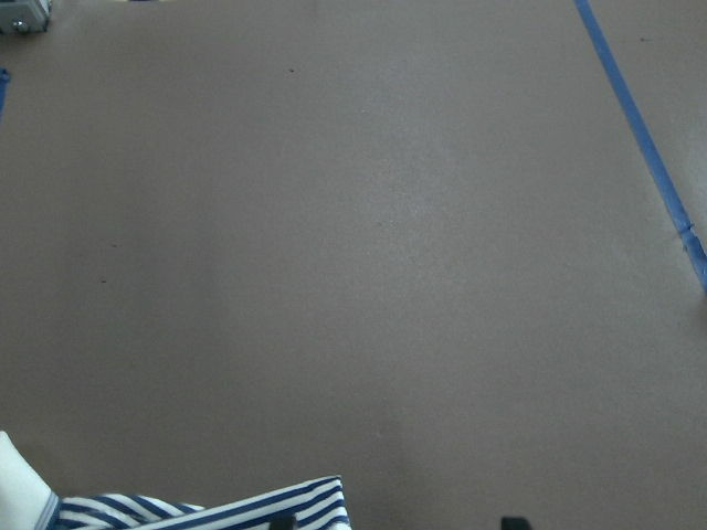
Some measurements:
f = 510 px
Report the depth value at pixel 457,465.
23.7 centimeters
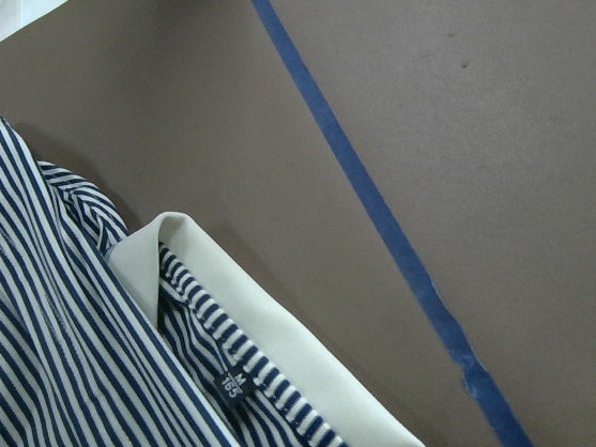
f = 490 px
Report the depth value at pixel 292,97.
27.4 centimeters
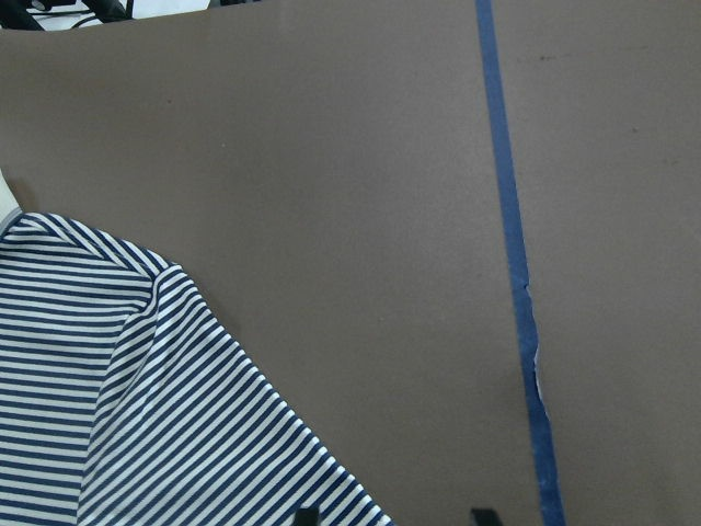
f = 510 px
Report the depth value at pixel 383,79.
32.8 centimeters
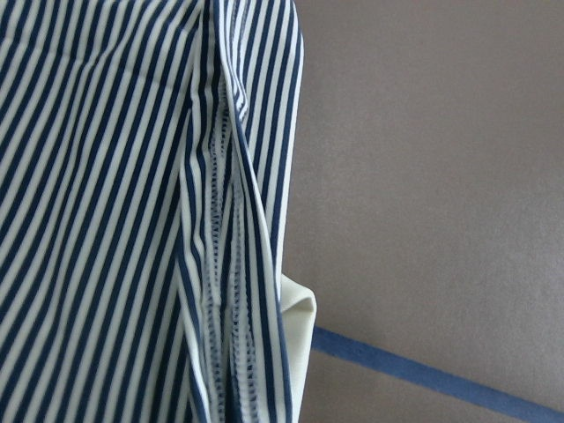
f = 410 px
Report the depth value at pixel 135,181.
17.3 centimeters
